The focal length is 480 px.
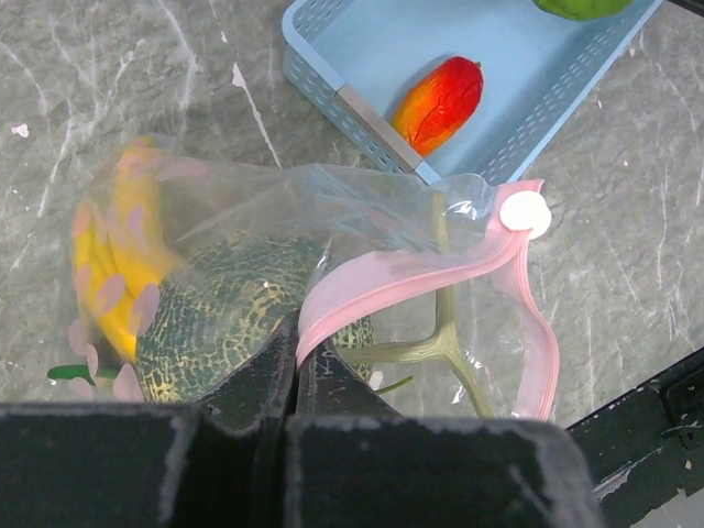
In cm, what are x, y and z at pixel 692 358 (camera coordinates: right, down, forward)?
(35.7, 9.9, 51.5)

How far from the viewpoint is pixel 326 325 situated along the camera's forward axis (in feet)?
0.403

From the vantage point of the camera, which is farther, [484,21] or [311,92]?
[484,21]

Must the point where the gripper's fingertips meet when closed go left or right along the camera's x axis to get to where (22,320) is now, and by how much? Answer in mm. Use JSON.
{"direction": "left", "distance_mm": 240}

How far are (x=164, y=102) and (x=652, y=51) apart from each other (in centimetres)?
50.9

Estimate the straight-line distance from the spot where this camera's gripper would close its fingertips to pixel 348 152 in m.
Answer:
0.304

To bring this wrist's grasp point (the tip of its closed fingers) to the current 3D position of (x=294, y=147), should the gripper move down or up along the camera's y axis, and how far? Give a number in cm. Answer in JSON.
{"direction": "up", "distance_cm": 12.0}

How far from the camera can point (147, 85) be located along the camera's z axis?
0.385 metres

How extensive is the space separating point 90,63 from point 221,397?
39.6 cm

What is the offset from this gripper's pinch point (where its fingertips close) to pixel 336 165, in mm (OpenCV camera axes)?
(0, -106, 275)

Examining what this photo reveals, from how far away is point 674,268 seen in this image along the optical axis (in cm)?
51.7

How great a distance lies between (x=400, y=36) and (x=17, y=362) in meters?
0.429

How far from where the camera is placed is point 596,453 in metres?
0.475

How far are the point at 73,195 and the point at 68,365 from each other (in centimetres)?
13.5

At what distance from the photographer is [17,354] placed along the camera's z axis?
34.7 cm

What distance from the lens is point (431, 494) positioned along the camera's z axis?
3.1cm

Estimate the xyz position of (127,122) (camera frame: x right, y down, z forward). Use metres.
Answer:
(-0.185, -0.116, 0.379)

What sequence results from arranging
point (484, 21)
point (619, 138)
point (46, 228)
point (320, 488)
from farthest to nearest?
point (619, 138) > point (484, 21) > point (46, 228) > point (320, 488)

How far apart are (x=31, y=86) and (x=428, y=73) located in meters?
0.341

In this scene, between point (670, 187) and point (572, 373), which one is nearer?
point (572, 373)

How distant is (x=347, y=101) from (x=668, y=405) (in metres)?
0.441

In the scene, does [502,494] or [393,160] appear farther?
[393,160]

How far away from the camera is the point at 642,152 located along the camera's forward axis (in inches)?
20.29

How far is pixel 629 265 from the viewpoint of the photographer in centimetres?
50.2

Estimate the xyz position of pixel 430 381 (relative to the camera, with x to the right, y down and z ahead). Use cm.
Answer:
(7.1, 10.7, 43.7)

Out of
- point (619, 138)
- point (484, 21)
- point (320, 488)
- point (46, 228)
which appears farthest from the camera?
point (619, 138)

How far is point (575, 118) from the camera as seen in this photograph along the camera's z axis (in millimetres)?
495
